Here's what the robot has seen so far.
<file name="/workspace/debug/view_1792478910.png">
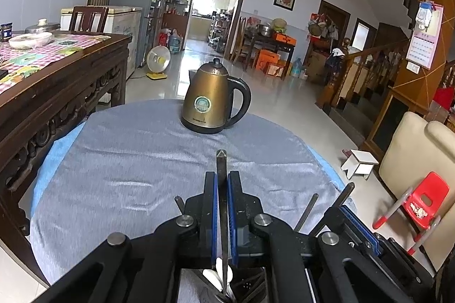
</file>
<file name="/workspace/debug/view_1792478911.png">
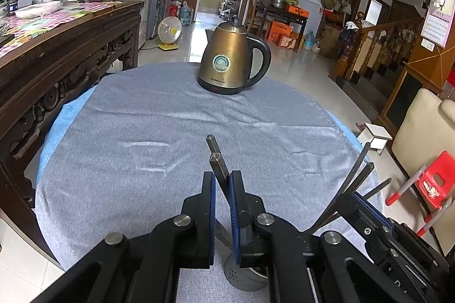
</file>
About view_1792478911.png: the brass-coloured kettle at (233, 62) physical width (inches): 8.2
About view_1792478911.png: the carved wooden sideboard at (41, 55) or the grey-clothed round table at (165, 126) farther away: grey-clothed round table
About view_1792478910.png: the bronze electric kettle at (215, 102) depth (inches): 26.7
